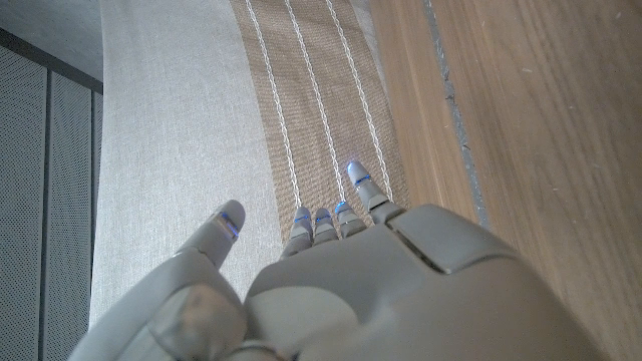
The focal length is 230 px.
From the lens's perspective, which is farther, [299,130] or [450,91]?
[299,130]

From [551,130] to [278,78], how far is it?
55.5cm

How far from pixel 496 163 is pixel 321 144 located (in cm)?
37.0

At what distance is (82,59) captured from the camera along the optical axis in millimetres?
1169

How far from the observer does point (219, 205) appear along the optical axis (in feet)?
1.793

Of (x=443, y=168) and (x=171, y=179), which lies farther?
(x=171, y=179)

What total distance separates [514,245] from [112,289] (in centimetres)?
77.3

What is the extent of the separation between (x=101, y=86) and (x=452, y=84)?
183.4 cm

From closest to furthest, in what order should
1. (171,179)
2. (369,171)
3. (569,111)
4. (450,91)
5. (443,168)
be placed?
(569,111), (450,91), (443,168), (369,171), (171,179)

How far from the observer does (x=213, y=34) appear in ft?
2.141

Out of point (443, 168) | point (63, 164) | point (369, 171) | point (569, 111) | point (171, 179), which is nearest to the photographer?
point (569, 111)

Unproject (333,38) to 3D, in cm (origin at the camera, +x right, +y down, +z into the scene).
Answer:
(4.6, -35.3, 58.6)

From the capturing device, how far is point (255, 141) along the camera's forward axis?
1.851 feet

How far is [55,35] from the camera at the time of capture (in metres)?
1.027

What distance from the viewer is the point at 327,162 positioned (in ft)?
1.727

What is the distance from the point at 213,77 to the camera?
2.041ft

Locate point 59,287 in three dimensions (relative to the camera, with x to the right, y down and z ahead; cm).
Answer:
(-113.6, 41.4, 99.7)

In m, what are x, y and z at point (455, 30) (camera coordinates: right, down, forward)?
(0.147, -0.150, 0.236)

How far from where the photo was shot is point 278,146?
0.552m

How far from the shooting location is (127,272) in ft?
1.794

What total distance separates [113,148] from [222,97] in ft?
1.087

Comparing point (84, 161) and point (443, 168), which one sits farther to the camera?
point (84, 161)

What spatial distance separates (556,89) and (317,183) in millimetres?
409
